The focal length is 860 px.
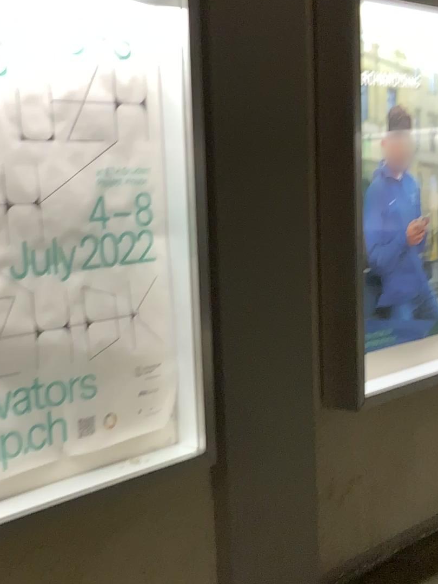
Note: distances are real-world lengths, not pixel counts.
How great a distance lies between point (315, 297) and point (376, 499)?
40.2 inches

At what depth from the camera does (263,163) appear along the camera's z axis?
277 centimetres

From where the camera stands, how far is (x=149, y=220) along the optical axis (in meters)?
2.53

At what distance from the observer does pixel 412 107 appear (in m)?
3.47

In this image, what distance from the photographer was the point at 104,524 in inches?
99.1

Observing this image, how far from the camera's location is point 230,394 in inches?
108

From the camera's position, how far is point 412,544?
367cm

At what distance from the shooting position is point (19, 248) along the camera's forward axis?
2.21m

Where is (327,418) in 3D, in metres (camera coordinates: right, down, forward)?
(0.41, 0.48, 3.25)

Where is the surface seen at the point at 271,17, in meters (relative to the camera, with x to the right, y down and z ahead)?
(0.16, -0.86, 2.74)

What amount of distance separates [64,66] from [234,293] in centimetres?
88

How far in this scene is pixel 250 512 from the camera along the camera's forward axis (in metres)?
2.85

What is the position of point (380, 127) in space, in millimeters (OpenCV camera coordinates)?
(606, -620, 3312)

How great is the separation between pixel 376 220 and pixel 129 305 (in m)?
1.21

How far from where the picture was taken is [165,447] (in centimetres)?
263
